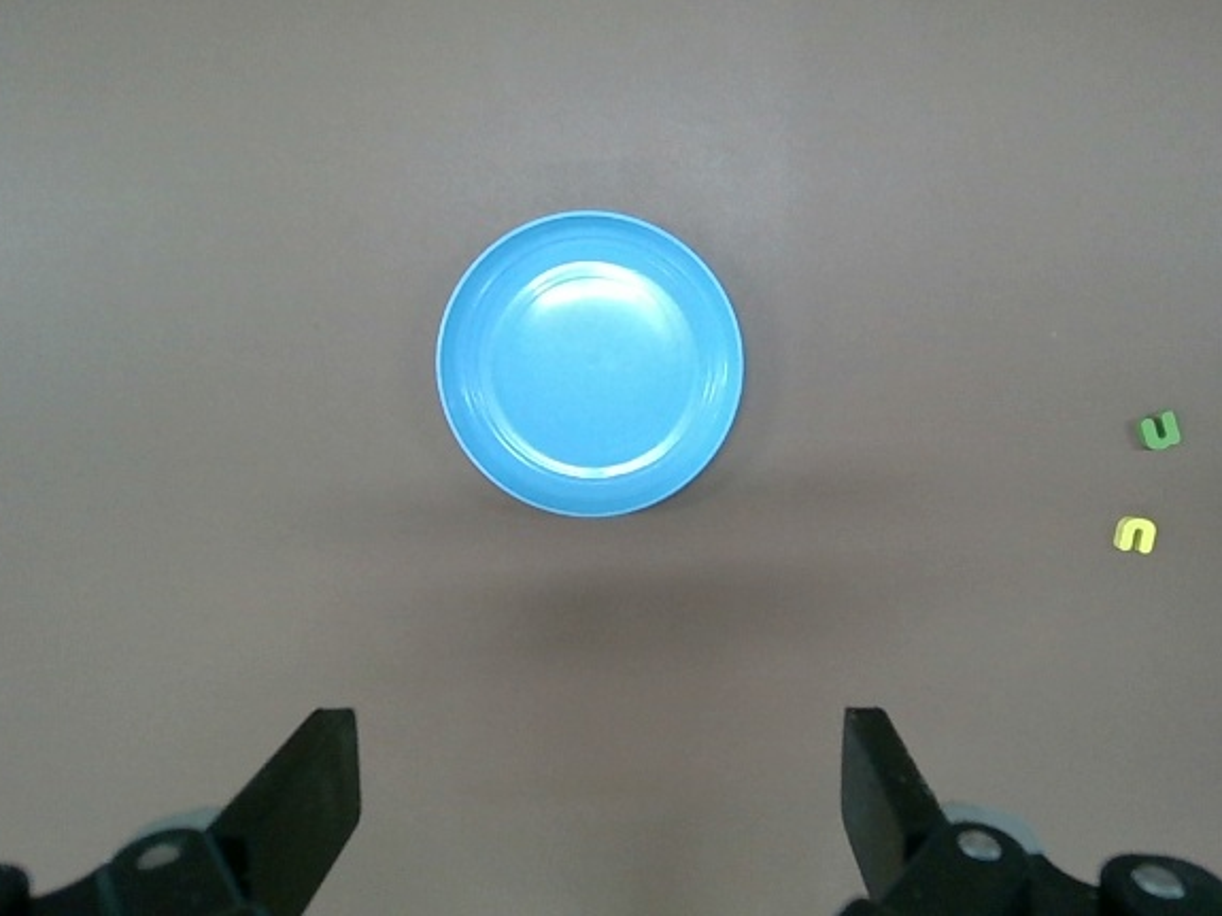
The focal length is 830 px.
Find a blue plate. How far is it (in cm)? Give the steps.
Pixel: (589, 347)
Edge pixels: (522, 229), (658, 501)
Apparent span = sqrt((658 - 522)^2 + (501 - 229)^2) = 304 px
Actual span: about 19.6 cm
Depth = focal length * actual span / apparent span = 830 * 19.6 / 304 = 53.5 cm
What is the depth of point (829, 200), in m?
0.541
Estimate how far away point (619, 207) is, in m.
0.541
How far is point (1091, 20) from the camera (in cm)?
52.7
